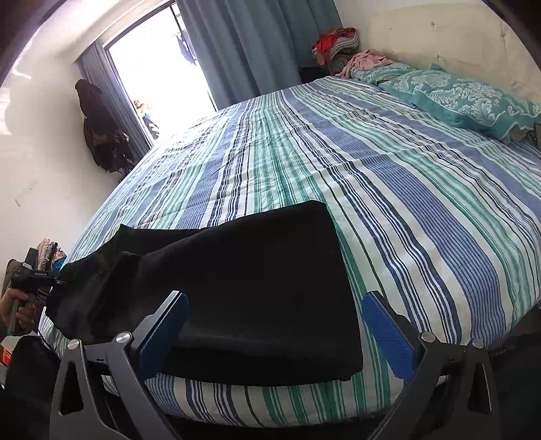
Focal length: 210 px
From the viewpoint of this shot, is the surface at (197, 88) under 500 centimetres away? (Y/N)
Y
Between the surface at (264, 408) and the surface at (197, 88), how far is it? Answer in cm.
About 344.4 centimetres
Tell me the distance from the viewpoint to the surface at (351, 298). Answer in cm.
About 15.2 centimetres
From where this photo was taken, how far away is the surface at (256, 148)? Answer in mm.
About 519 millimetres
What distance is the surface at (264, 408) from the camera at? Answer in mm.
About 122 millimetres
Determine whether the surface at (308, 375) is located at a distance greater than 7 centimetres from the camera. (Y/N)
Y
